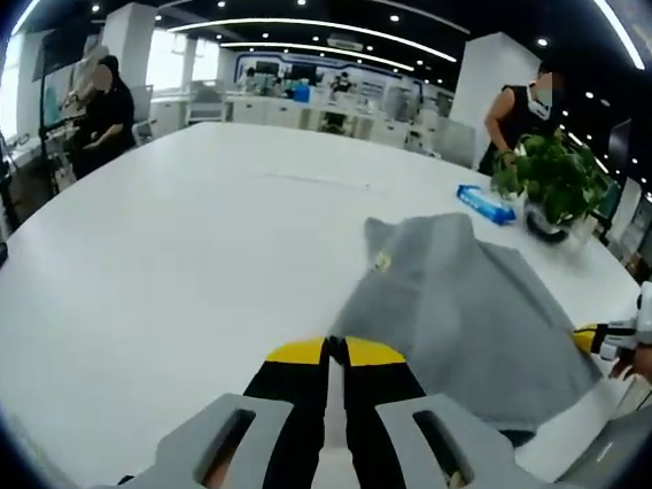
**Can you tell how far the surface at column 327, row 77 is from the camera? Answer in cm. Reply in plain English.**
In this image, the depth of the surface at column 327, row 77 is roughly 470.6cm.

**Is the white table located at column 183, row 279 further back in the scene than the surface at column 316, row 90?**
no

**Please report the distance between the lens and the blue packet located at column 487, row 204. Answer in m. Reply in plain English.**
From where the picture was taken, the blue packet located at column 487, row 204 is about 0.520m away.

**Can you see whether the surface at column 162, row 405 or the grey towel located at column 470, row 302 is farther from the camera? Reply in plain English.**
Between the surface at column 162, row 405 and the grey towel located at column 470, row 302, the object deeper in the scene is the grey towel located at column 470, row 302.

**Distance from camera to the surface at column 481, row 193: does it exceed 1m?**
no

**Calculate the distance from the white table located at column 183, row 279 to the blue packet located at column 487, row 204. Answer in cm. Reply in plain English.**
The segment joining the white table located at column 183, row 279 and the blue packet located at column 487, row 204 has a length of 65.3cm.

